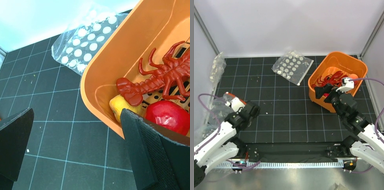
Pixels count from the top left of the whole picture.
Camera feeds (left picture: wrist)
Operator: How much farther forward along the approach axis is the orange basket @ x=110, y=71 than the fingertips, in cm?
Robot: That'd be 16.3 cm.
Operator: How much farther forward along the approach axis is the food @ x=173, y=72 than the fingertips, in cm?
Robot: That'd be 14.4 cm.
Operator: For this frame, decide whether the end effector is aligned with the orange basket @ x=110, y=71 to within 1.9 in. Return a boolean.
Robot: false
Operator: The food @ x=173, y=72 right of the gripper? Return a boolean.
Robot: true
